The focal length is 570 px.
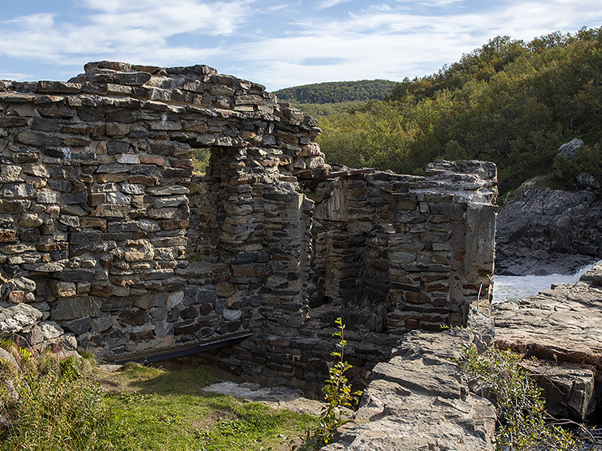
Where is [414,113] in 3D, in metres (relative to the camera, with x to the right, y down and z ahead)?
(9.62, -9.82, 52.41)

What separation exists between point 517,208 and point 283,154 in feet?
80.6

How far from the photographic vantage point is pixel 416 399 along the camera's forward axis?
15.4ft

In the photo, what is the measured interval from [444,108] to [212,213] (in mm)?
40259

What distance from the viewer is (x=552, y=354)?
29.2 ft

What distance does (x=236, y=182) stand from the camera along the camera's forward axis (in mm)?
8339

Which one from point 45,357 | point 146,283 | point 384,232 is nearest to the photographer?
point 45,357

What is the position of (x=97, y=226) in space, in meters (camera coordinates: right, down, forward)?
(-2.50, 0.01, 6.69)

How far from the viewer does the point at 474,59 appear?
63988 mm

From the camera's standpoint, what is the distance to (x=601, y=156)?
107 feet

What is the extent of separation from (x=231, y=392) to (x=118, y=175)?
302 cm

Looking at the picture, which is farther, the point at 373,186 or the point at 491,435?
the point at 373,186

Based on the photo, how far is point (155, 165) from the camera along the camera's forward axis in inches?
282

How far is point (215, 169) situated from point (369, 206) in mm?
3170

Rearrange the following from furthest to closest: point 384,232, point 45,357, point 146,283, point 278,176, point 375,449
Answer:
point 384,232, point 278,176, point 146,283, point 45,357, point 375,449

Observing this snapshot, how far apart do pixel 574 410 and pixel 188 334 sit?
5077 mm

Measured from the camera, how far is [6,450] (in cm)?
378

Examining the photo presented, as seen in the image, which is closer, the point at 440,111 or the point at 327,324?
the point at 327,324

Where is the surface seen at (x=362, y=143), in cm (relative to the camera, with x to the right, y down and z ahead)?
(435, -611, 4381)

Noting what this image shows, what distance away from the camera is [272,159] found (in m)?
8.74

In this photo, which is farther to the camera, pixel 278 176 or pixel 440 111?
pixel 440 111

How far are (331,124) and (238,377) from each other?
44848 millimetres

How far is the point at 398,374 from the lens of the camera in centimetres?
514
